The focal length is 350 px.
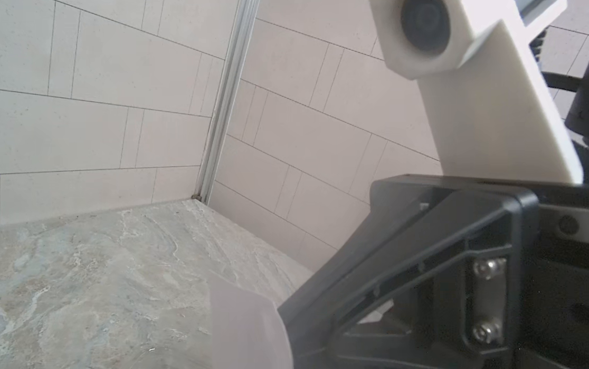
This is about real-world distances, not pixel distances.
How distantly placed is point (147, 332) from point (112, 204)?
1.210ft

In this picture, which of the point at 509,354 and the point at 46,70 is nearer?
the point at 509,354

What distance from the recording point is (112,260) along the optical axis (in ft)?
1.773

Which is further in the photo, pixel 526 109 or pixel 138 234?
pixel 138 234

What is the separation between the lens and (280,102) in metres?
0.806

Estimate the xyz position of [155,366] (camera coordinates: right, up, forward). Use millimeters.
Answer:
(-161, -198, 392)

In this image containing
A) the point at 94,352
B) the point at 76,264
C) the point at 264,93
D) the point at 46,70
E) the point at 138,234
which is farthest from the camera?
the point at 264,93

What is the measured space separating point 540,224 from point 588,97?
0.083 metres

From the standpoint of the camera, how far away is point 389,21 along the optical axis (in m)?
0.134

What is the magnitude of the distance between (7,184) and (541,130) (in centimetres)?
69.1

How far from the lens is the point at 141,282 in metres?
0.516

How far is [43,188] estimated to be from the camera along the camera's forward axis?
1.973 feet

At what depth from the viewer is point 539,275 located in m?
0.115

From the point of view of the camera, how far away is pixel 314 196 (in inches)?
31.35

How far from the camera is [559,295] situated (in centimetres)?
11.1

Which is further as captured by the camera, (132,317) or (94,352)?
(132,317)

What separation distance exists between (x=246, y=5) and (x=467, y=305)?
2.623 feet

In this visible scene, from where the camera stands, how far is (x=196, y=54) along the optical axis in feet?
2.480

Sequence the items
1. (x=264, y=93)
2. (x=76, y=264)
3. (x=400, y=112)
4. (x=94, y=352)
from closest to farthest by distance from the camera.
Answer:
(x=94, y=352), (x=76, y=264), (x=400, y=112), (x=264, y=93)

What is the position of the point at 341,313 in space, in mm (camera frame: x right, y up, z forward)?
(15, -41, 114)

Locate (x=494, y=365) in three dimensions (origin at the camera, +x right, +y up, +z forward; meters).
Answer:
(0.068, -0.058, 0.117)

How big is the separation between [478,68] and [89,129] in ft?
2.167
